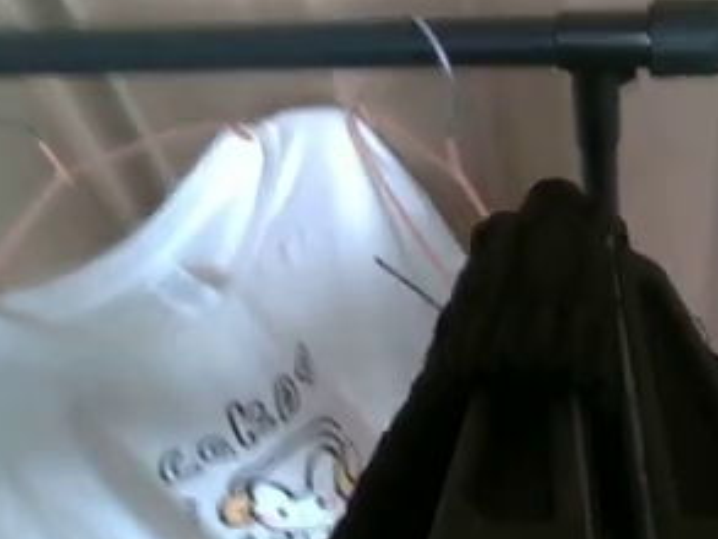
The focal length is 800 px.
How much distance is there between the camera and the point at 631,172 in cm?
65.7

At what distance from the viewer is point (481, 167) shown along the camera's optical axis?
0.74 metres

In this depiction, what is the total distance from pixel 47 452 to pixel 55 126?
1.102 ft

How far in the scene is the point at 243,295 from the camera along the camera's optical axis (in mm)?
621

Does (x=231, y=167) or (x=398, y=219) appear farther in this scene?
(x=398, y=219)

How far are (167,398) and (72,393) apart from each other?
76 mm

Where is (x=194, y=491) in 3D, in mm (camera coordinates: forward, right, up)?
(699, -132, -184)

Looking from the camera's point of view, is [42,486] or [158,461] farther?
[158,461]

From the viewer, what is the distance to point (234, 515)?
74.7 centimetres

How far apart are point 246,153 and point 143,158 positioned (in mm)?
191

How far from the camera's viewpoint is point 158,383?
0.60 metres

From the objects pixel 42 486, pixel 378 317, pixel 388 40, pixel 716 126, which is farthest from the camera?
pixel 378 317

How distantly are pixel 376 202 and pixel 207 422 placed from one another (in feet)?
0.71

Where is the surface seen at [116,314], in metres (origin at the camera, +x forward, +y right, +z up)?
(0.558, -0.152, -0.030)

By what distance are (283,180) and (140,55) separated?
20.9 cm

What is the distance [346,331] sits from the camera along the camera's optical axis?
0.74 metres

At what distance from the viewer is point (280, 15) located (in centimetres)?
62.8

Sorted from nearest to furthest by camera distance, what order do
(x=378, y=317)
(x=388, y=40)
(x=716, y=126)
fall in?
1. (x=388, y=40)
2. (x=716, y=126)
3. (x=378, y=317)

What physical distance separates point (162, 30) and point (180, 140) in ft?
0.99

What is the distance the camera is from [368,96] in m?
0.66

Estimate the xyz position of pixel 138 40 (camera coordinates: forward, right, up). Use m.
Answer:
(0.411, -0.100, 0.107)

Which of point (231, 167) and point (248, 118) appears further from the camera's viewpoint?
point (248, 118)

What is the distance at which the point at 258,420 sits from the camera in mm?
660
